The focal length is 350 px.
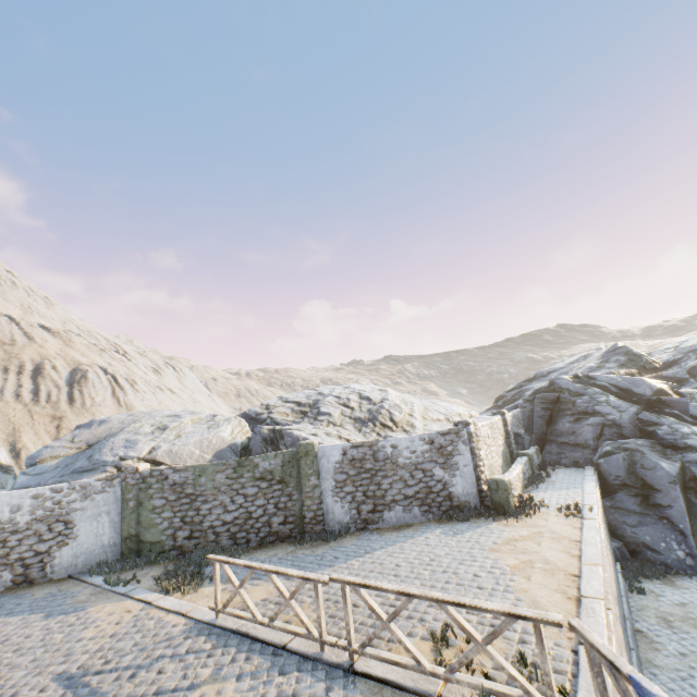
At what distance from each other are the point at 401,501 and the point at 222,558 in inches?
262

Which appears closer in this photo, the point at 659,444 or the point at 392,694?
the point at 392,694

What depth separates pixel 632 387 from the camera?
18.2 meters

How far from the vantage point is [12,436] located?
28.5 meters

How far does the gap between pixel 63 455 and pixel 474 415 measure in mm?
24831

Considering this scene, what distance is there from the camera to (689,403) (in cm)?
1694

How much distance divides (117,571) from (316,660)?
921 centimetres

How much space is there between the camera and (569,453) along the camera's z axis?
59.3ft

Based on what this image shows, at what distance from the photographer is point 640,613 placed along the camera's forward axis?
10.9m

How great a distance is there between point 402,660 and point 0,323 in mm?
58118

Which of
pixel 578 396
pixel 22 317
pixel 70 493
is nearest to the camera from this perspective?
pixel 70 493

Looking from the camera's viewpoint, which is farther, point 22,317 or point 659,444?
point 22,317

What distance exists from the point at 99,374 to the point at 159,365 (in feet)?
115

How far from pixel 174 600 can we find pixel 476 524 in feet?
28.9

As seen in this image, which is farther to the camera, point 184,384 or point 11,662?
point 184,384

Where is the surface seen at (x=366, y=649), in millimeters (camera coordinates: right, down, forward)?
(283, 4749, 5496)

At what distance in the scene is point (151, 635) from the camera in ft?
23.7

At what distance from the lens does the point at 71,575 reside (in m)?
11.4

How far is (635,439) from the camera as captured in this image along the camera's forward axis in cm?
1566

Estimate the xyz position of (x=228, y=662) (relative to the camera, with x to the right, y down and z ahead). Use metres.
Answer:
(-2.09, 5.45, 6.05)

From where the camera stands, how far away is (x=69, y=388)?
36812 mm

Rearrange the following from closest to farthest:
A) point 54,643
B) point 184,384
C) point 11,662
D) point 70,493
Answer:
point 11,662 < point 54,643 < point 70,493 < point 184,384

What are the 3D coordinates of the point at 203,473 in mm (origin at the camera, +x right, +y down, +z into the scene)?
(-5202, 4461, 12469)
